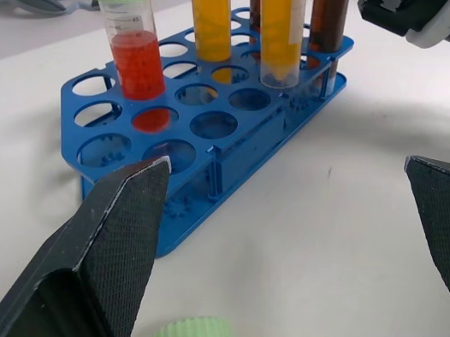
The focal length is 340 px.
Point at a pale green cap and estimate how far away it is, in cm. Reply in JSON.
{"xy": [210, 329], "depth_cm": 13.3}
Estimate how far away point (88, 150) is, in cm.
19.4
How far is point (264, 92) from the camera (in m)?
0.233
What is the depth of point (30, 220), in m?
0.199
